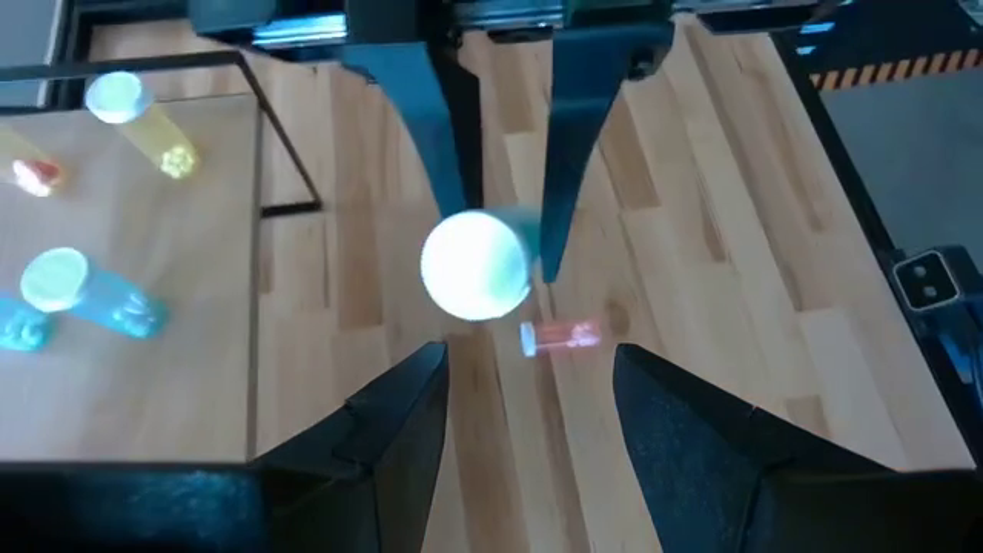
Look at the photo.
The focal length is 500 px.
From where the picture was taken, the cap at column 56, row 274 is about 209 mm away.
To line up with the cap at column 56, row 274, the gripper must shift left.
